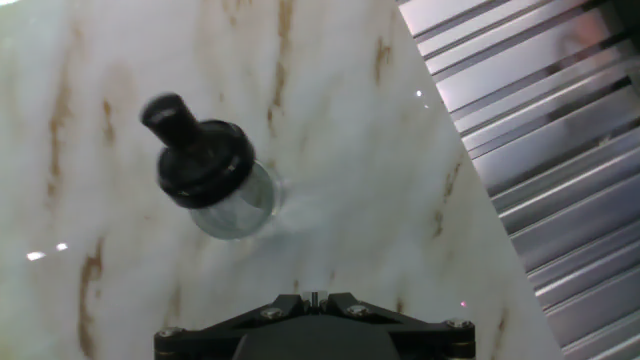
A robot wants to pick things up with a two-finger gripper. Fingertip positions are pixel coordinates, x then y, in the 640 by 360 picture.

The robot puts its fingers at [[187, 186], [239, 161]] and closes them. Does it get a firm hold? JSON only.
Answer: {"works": false, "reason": "too_narrow"}

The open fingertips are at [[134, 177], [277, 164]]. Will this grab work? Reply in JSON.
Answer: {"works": true}

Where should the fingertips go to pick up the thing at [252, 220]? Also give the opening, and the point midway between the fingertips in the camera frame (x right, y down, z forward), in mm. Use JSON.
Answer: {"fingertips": [[155, 207], [268, 138]], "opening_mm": 83, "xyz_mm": [-70, -2, 288]}

